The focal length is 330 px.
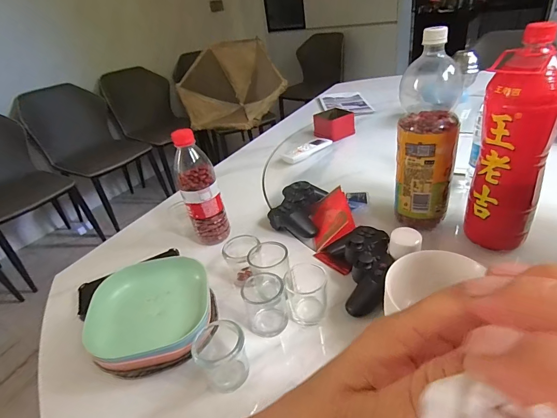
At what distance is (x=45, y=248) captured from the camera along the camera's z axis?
238.5 cm

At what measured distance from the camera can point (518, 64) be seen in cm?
36.9

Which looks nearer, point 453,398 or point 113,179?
point 453,398

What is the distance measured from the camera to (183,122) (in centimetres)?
264.6

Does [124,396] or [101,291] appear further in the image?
[101,291]

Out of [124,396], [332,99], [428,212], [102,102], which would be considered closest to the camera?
[124,396]

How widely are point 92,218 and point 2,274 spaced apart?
61.0 cm

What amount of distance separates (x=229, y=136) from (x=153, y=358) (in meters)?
2.150

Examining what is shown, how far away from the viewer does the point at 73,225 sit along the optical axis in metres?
2.407

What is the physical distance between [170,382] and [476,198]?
47.4 centimetres

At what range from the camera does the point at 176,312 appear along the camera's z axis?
17.34 inches

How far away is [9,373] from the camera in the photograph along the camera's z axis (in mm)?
1400

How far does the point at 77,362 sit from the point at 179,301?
0.133 metres

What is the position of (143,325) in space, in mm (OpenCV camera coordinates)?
(-168, 146, 427)

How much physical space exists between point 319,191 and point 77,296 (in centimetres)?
44.5

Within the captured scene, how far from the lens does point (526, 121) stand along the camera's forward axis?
1.230ft

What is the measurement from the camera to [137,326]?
1.396 feet

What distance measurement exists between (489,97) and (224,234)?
1.497 feet

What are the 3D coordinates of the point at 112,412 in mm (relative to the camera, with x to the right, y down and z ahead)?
(-178, 219, 369)

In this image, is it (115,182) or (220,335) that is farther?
(115,182)

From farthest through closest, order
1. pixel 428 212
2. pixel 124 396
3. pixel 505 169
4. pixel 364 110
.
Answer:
pixel 364 110
pixel 428 212
pixel 505 169
pixel 124 396

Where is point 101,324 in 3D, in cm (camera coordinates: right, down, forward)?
(-21.6, 14.2, 42.1)

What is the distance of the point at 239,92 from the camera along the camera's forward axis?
2468 millimetres
